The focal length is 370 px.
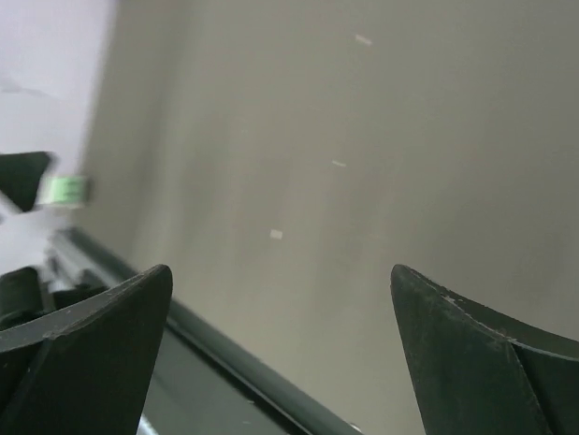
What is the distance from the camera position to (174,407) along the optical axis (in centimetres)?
41.0

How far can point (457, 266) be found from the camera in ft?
0.779

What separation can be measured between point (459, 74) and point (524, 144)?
6.7 centimetres

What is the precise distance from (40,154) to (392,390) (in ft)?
1.233

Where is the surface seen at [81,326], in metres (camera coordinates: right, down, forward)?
(-0.048, 0.025, 0.083)

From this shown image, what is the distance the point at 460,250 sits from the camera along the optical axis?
0.238 metres

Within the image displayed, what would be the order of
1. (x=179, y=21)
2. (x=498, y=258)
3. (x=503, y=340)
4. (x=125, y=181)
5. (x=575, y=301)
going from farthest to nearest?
(x=125, y=181) > (x=179, y=21) > (x=498, y=258) > (x=575, y=301) > (x=503, y=340)

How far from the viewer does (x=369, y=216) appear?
11.19 inches

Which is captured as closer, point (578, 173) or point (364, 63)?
point (578, 173)

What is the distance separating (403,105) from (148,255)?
377 mm

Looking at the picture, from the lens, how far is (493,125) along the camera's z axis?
233 mm

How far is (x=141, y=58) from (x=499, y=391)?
64.0 cm

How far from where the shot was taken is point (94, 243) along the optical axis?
0.612 metres

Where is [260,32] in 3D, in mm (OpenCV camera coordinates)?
(-31, -199, 394)

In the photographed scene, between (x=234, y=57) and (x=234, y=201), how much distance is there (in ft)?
0.552

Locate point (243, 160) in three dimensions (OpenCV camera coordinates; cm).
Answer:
(-4.8, -6.0, 38.8)

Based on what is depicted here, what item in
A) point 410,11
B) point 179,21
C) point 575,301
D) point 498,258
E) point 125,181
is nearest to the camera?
point 575,301

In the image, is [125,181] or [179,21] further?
[125,181]

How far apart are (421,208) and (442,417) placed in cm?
17.8

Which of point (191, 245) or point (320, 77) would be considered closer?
point (320, 77)

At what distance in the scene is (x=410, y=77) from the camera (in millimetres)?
275

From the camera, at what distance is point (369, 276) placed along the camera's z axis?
0.911 feet

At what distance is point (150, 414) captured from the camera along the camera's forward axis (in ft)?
1.439
